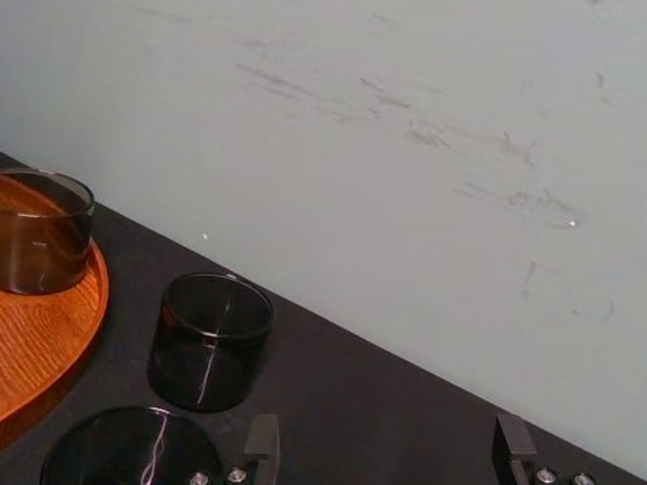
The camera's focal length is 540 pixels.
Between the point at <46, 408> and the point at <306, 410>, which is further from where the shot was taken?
The point at <306, 410> sits farther back.
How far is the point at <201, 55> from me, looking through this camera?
Maybe 0.44 meters.
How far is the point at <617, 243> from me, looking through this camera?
Maybe 0.35 meters.
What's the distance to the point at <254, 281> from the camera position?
Close to 0.48 meters.
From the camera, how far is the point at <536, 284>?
It's about 0.38 meters away.
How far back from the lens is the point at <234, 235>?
Depth: 0.48 meters.
